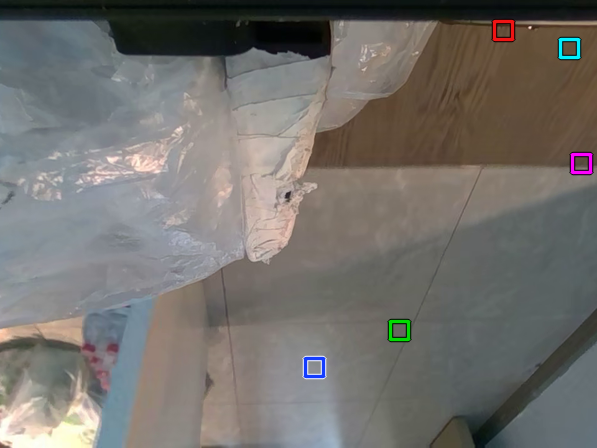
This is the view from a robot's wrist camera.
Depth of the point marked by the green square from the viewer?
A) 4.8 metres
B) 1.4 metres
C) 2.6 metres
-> B)
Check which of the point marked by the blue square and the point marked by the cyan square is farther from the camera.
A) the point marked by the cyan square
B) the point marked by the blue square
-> B)
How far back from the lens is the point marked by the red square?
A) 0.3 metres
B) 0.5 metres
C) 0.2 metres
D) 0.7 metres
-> D)
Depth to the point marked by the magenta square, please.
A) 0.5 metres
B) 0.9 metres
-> B)
